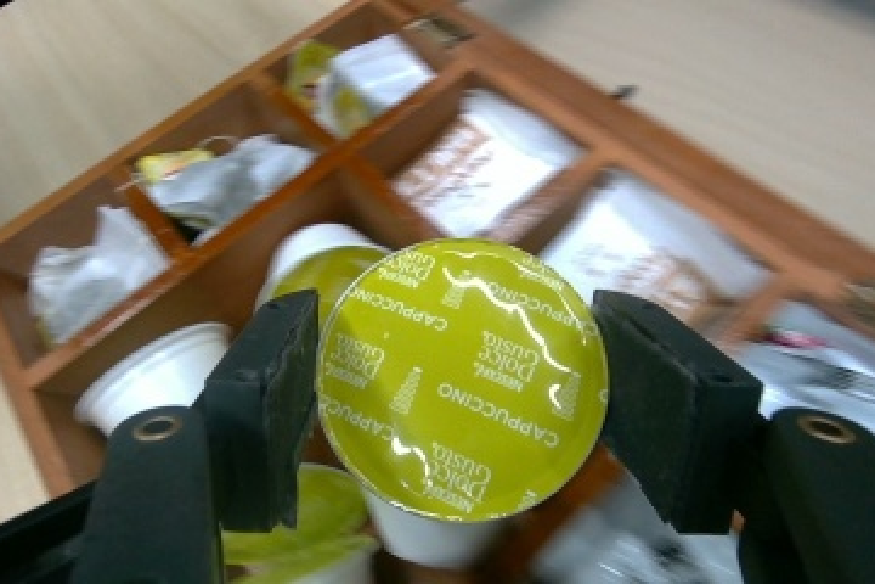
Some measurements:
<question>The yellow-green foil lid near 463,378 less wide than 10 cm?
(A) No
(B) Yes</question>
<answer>B</answer>
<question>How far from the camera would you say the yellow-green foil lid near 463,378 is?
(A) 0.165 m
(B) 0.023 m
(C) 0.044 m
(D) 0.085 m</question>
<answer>D</answer>
